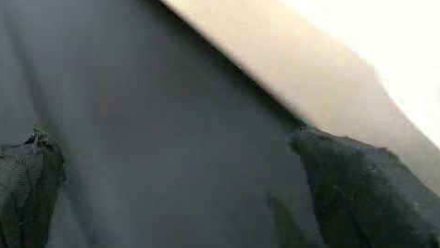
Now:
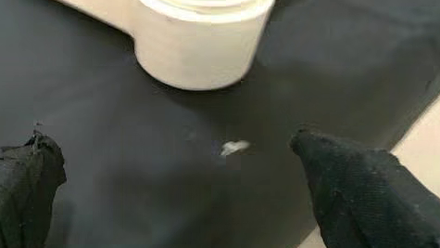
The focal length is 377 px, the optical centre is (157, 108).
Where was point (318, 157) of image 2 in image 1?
on the gripper
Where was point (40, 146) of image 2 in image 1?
on the gripper
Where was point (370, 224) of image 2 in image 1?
on the gripper
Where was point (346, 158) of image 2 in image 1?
on the gripper
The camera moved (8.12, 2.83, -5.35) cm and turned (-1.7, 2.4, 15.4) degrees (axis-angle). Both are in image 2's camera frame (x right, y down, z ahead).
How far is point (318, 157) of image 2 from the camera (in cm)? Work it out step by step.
In image 1: it moves with the camera, so can't triangulate
Estimated depth ~ 9.3 cm
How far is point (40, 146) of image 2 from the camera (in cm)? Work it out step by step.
In image 1: it moves with the camera, so can't triangulate
Estimated depth ~ 9.4 cm
